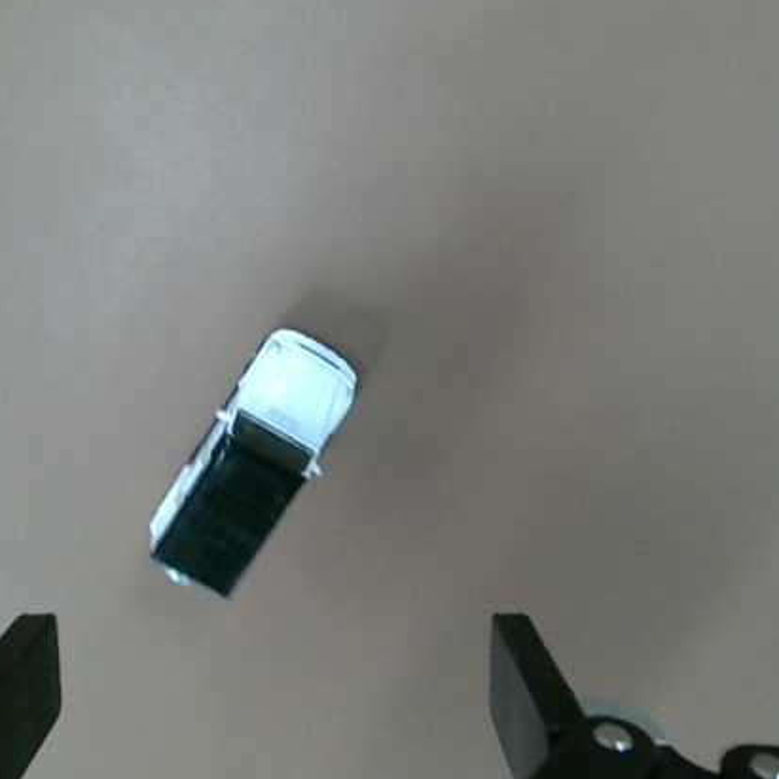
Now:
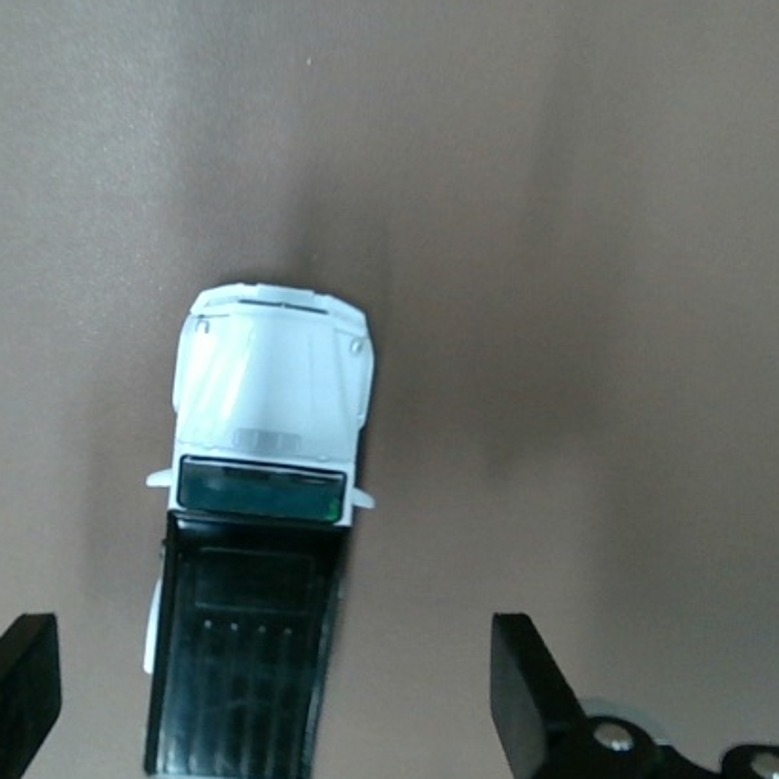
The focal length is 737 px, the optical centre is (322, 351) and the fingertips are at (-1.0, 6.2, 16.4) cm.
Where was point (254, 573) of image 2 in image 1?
[253, 479]
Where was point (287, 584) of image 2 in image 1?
[265, 491]
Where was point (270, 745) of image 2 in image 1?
[218, 570]
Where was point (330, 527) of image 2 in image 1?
[297, 474]
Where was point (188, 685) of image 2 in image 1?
[194, 520]
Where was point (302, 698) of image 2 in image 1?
[246, 551]
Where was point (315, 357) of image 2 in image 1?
[324, 389]
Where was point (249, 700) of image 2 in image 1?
[219, 541]
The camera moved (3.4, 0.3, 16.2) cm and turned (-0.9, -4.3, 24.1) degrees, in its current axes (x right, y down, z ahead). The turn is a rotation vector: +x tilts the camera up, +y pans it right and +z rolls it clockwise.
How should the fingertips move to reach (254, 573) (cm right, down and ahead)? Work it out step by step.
Match in image 1: (253, 479)
Lens distortion: small
Corrected for the turn = (253, 479) rotated by (0.9, 4.3, -24.1) degrees = (363, 473)
Parallax in x = 363 - 254 = 109 px
Pixels from centre = 363 - 322 = 41 px
Depth = (focal length · move right - pixels from centre · move ahead) / parallax = (737 · 3.4 - 41 · 16.2) / 109 = (2505.8 - 664.2) / 109 = 1841.6 / 109 = 16.9 cm
Right of the camera = (x - centre x) · depth / focal length = (254 - 322) · 16.9 / 737 = -1.6 cm
Down from the camera = (y - centre y) · depth / focal length = (573 - 351) · 16.9 / 737 = 5.1 cm
Offset = (right, down, depth) - fingertips = (-1.6, 5.1, 16.9) - (-1.0, 6.2, 16.4) = (-0.6, -1.1, 0.5) cm
Would the fingertips close on that exact spot? maybe
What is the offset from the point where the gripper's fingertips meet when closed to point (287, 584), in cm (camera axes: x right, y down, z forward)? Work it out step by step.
Match in image 1: (265, 491)
Lens distortion: small
Corrected for the turn = (265, 491) rotated by (0.9, 4.3, -24.1) degrees = (378, 479)
Parallax in y = 479 - 584 = -105 px
Pixels from centre = 479 - 351 = 128 px
Depth = (focal length · move down - pixels from centre · move ahead) / parallax = (737 · 0.3 - 128 · 16.2) / (-105) = (221.1 - 2073.6) / (-105) = -1852.5 / (-105) = 17.6 cm
Right of the camera = (x - centre x) · depth / focal length = (287 - 322) · 17.6 / 737 = -0.8 cm
Down from the camera = (y - centre y) · depth / focal length = (584 - 351) · 17.6 / 737 = 5.6 cm
Offset = (right, down, depth) - fingertips = (-0.8, 5.6, 17.6) - (-1.0, 6.2, 16.4) = (0.2, -0.6, 1.2) cm
Would the fingertips close on that exact spot? maybe
